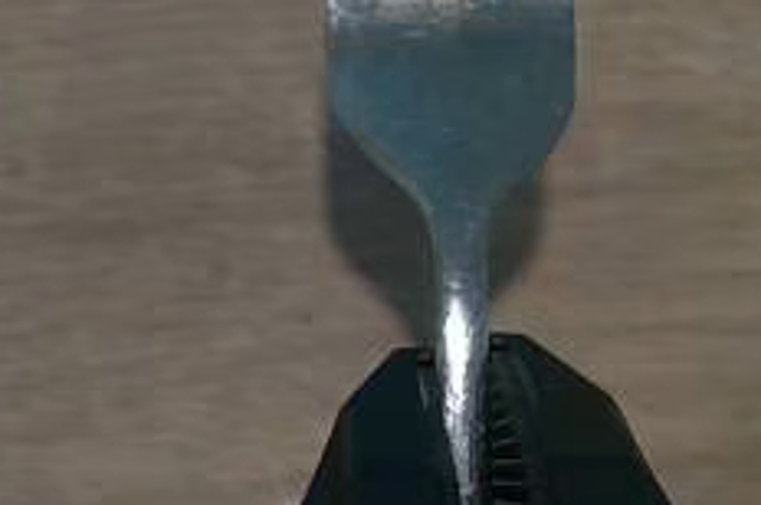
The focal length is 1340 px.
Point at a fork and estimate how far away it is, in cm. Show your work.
Location: (447, 67)
Opposite edges: (350, 133), (563, 125)
Span in pixels = √((563 − 350)² + (133 − 125)²) = 213 px
Actual span ≈ 1.8 cm
Distance = focal length × actual span / span in pixels = 1340 × 1.8 / 213 = 11.3 cm
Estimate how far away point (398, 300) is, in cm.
12.6
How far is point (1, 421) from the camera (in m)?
0.12
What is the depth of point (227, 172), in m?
0.14
